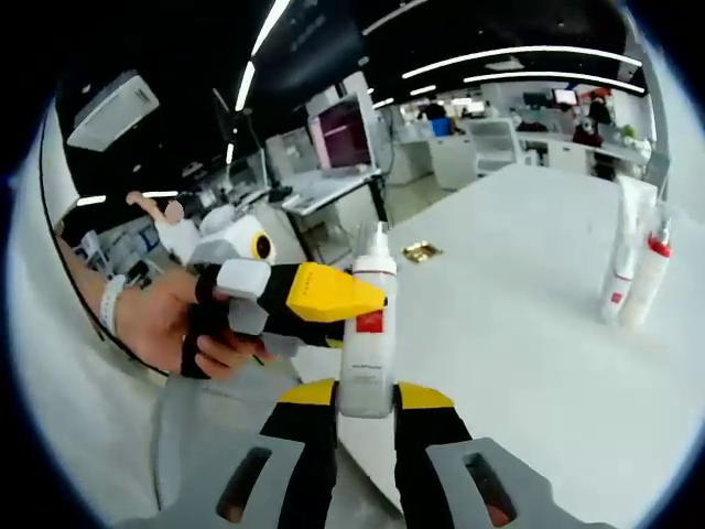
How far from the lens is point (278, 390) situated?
24.3 centimetres

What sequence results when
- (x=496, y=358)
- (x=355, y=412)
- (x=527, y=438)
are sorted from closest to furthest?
(x=355, y=412) → (x=527, y=438) → (x=496, y=358)

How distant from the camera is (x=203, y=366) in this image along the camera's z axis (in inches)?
6.00

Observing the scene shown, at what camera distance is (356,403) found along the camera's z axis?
9.7cm

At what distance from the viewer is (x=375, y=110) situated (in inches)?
149.79

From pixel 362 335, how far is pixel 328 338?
0.049 meters

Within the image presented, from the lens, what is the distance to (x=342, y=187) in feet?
1.887

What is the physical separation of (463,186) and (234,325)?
9.319 ft

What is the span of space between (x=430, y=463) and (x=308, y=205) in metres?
0.571

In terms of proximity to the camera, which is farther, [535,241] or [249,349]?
[535,241]

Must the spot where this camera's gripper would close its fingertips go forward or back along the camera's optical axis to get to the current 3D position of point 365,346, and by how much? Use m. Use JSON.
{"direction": "back", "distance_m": 0.019}

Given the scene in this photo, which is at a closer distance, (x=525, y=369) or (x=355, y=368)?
(x=355, y=368)

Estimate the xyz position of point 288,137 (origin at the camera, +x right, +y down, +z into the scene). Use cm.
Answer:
(-158.4, -277.9, 388.9)

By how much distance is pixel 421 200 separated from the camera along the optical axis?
104.00 inches

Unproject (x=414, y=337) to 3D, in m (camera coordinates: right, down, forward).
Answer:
(0.063, 0.082, 0.296)

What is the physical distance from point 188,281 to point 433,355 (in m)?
0.265

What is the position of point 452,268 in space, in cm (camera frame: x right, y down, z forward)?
(14.8, -1.3, 38.7)

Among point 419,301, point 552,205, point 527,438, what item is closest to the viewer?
point 527,438

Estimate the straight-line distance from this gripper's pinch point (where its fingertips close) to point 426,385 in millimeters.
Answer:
138

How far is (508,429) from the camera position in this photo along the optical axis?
15.8 centimetres

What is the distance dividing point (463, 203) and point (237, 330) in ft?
2.086

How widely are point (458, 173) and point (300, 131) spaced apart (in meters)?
3.263

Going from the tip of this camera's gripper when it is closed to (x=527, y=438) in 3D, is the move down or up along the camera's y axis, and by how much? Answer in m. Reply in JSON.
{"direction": "down", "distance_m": 0.099}

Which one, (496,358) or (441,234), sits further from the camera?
(441,234)

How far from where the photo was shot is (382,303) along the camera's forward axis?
4.57 inches

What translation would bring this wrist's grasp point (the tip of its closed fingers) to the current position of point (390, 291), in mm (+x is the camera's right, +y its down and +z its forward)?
(2, -47, 3)

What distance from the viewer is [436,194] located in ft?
8.781
